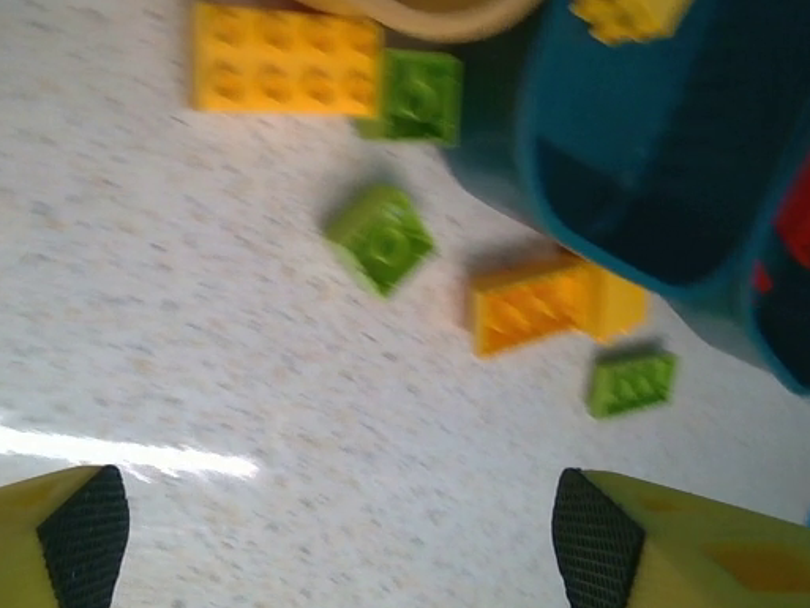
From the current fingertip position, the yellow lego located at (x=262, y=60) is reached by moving 0.026 m to the left, 0.045 m up and 0.136 m forward.
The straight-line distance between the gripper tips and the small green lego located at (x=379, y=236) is 0.146 m.
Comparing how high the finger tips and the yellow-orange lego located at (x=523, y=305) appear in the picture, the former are lower.
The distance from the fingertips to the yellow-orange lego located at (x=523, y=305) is 0.207 m.
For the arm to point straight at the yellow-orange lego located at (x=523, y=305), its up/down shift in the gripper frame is 0.067 m down.
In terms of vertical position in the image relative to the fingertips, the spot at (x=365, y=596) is further down.
